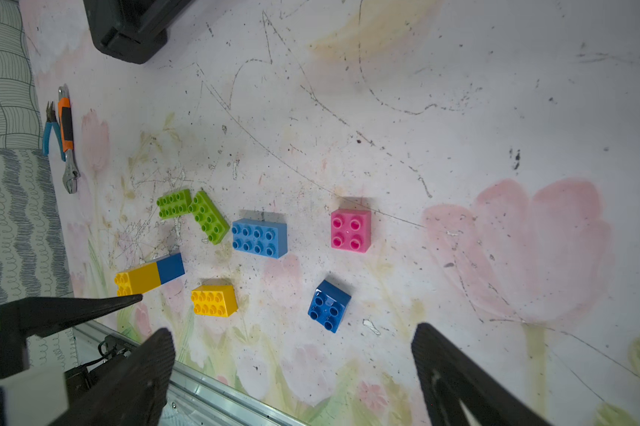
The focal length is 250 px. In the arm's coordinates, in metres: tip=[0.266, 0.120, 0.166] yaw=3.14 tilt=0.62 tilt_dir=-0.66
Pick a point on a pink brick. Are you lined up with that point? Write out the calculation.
Pink brick: pixel (349, 220)
Where the gripper would land if it went straight down: (375, 242)
Offset right in the picture ≈ -0.019 m
Offset up in the picture ≈ 0.020 m
Picture right, in the arm's axes = (cos(yaw), sin(yaw)) = (cos(3.14), sin(3.14)) = (-1.000, 0.002)
Picture up, in the arm's axes = (-sin(yaw), cos(yaw)) = (-0.002, -1.000)
Move = offset right × picture right + offset up × picture up = -0.019 × (-1.000, 0.002) + 0.020 × (-0.002, -1.000) = (0.019, -0.020) m
Goal = tip + move = (0.266, 0.120) + (0.019, -0.020) = (0.285, 0.100) m
Length of the move = √(0.019² + (-0.020)²) = 0.028 m
Lined up (within 0.02 m)? 0.028 ≥ 0.02, so no
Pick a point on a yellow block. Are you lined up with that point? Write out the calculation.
Yellow block: pixel (213, 298)
Where the gripper would land if it went straight down: (375, 242)
Offset right in the picture ≈ -0.202 m
Offset up in the picture ≈ -0.095 m
Picture right, in the arm's axes = (cos(yaw), sin(yaw)) = (cos(3.14), sin(3.14)) = (-1.000, 0.002)
Picture up, in the arm's axes = (-sin(yaw), cos(yaw)) = (-0.002, -1.000)
Move = offset right × picture right + offset up × picture up = -0.202 × (-1.000, 0.002) + (-0.095) × (-0.002, -1.000) = (0.202, 0.095) m
Goal = tip + move = (0.266, 0.120) + (0.202, 0.095) = (0.468, 0.215) m
Length of the move = √(0.202² + 0.095²) = 0.223 m
Lined up (within 0.02 m)? 0.223 ≥ 0.02, so no
